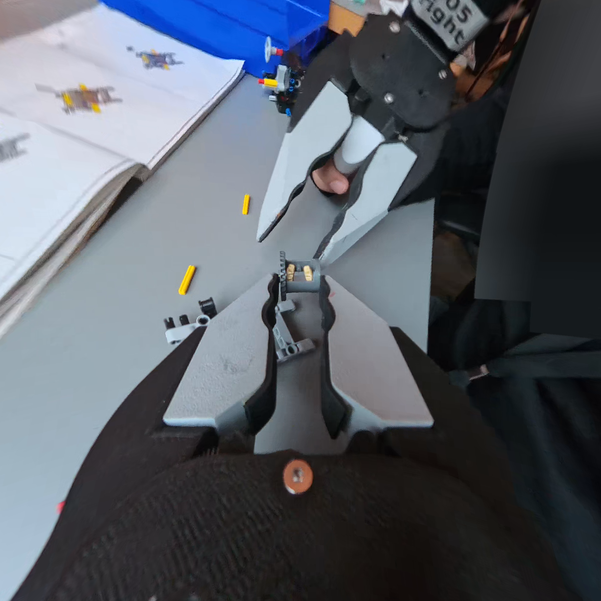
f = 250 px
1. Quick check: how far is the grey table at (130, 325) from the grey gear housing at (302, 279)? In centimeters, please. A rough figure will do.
11 centimeters
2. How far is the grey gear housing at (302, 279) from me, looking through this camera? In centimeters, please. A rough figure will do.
14 centimeters
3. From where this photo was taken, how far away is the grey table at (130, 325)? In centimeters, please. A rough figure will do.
16 centimeters
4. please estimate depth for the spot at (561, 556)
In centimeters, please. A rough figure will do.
16 centimeters
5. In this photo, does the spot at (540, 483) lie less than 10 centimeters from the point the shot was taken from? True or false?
false
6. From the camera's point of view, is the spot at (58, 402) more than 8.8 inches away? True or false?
false
